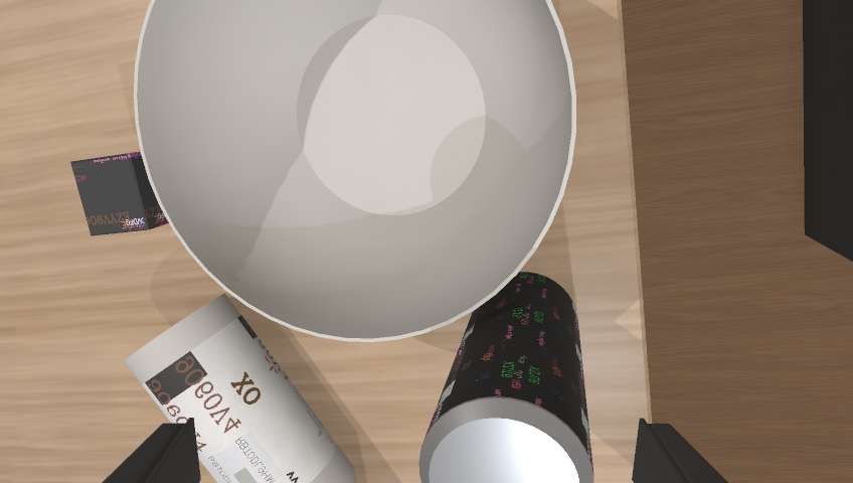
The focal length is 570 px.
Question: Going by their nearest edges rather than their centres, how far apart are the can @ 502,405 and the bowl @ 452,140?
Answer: 0.4 in.

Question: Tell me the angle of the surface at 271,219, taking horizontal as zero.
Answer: 54 deg.

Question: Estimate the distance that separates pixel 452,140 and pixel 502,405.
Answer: 5.8 in.

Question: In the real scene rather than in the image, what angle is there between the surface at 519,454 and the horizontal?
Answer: 0 deg.

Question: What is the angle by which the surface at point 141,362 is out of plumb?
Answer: 82 deg.

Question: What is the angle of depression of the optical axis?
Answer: 71 deg.

